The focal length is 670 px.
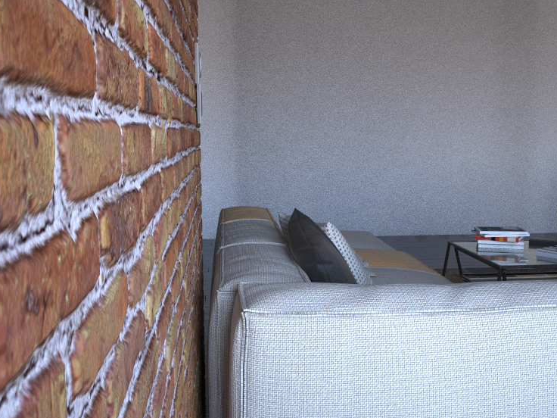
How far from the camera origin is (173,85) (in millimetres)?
1283

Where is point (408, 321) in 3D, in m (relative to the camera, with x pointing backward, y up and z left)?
(-1.55, -0.26, -0.30)

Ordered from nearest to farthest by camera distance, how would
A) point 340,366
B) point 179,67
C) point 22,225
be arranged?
1. point 22,225
2. point 179,67
3. point 340,366

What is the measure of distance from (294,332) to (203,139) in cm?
522

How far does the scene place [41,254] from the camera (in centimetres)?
34

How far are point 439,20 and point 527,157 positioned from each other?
1.67 m

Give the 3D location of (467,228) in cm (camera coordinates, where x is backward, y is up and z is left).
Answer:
(-691, -20, -197)

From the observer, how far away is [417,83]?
22.0 ft

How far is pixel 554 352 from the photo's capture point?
5.11ft

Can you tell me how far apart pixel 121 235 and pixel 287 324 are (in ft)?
3.19

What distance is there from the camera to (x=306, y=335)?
4.99ft

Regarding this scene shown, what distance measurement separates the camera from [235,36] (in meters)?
6.51

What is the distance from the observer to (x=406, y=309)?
1564mm

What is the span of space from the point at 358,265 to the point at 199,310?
64 cm

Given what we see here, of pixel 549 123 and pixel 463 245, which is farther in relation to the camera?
pixel 549 123

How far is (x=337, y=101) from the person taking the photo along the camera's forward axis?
6.66 metres

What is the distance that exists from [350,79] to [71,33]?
6397 millimetres

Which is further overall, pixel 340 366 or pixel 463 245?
pixel 463 245

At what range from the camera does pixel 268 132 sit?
664cm

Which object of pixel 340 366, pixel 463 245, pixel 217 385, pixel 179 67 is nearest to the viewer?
pixel 179 67

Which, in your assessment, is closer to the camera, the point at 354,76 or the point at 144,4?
the point at 144,4

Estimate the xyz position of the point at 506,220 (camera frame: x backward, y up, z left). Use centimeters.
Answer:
(-693, -12, -239)

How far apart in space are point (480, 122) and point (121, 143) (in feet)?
21.7
